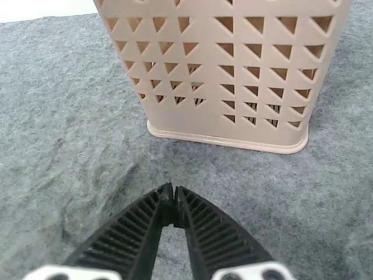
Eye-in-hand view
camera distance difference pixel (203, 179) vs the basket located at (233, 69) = 45 millimeters
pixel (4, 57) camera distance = 340 millimeters
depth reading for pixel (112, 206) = 202 millimeters
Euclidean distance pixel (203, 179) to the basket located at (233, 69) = 88 millimeters
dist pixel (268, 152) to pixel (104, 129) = 150 millimeters
